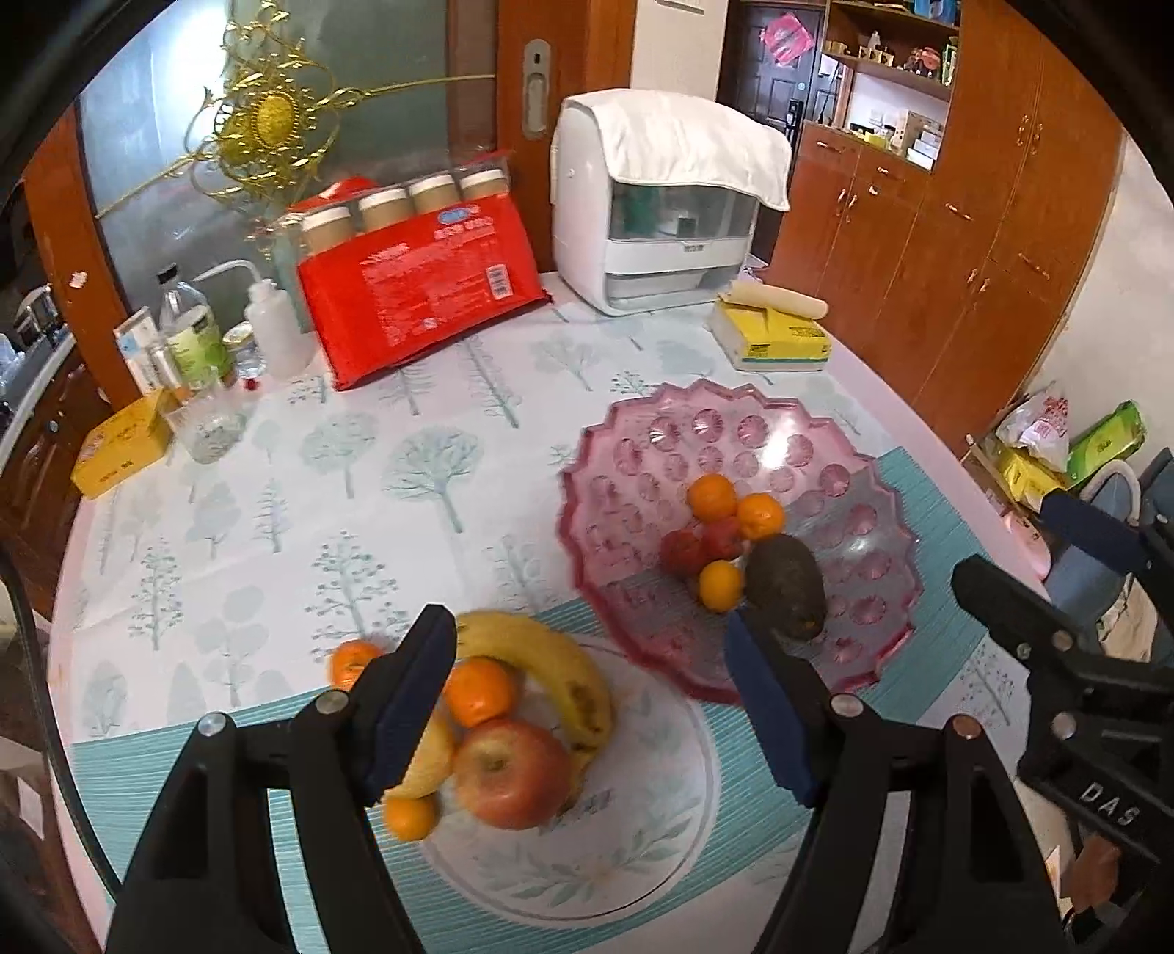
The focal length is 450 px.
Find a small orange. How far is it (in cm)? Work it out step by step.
Pixel: (711, 494)
Edge pixels: (704, 474), (719, 520)
Size in the image = sqrt((719 - 704)**2 + (520 - 474)**2) = 48 px
Real size ~ 3.8 cm
Distance = focal length * real size / size in the image = 450 * 3.8 / 48 = 35.6 cm
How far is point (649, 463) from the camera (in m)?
0.361
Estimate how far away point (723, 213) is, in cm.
49.1
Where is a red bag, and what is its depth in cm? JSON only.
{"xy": [409, 286], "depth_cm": 42.4}
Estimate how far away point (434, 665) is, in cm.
9.7
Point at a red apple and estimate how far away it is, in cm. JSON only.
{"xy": [511, 770], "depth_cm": 19.8}
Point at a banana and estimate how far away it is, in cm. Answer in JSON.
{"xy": [552, 657], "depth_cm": 26.4}
